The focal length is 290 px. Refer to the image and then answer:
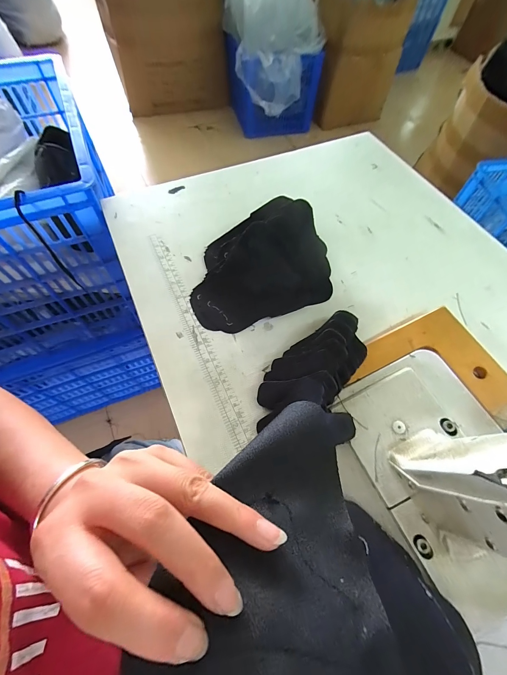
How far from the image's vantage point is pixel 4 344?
2.166ft

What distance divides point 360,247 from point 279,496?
386 mm

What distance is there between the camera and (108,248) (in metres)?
0.529

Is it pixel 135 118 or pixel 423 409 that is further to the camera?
pixel 135 118

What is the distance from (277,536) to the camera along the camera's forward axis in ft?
0.465

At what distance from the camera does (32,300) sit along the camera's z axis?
58.6cm

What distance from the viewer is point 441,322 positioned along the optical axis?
0.339m

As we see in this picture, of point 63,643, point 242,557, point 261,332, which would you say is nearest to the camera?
point 242,557

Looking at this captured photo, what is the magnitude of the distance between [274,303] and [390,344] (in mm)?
147

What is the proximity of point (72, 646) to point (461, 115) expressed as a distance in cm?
168.5

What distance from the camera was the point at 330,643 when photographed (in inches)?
4.85

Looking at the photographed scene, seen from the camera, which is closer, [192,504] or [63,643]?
[192,504]

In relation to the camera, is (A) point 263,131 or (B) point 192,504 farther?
(A) point 263,131

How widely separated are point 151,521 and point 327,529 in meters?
0.096

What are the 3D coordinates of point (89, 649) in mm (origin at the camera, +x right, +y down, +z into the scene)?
(-128, 244, 225)

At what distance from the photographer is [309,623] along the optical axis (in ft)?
0.418

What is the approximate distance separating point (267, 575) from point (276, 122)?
204.6 cm

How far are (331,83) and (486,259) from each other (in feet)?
7.715

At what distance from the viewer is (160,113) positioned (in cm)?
176.3

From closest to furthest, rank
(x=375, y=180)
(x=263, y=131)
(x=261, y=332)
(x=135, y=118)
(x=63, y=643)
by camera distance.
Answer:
(x=63, y=643), (x=261, y=332), (x=375, y=180), (x=263, y=131), (x=135, y=118)

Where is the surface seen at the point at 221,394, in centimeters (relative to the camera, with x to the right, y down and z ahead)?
(-3.6, 6.5, 32.8)

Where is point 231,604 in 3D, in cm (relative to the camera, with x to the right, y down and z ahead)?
(-0.9, 11.3, 12.2)

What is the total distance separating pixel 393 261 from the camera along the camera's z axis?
42.7cm
